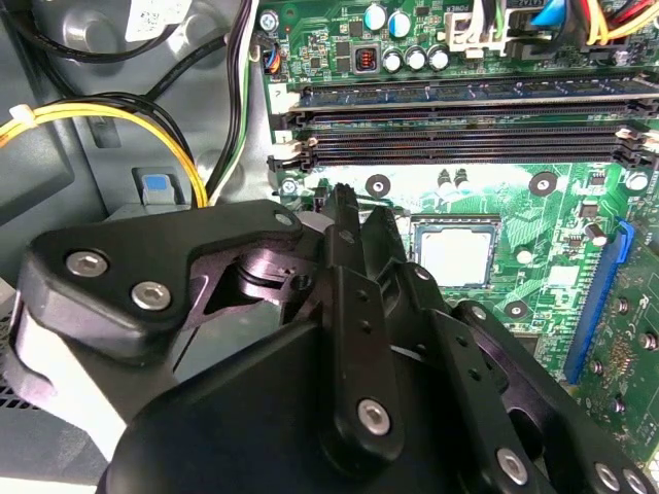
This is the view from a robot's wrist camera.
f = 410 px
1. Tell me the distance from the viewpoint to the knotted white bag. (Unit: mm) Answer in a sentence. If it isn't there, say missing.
missing
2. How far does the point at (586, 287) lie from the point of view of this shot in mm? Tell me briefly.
211 mm.
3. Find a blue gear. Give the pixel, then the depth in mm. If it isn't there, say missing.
missing
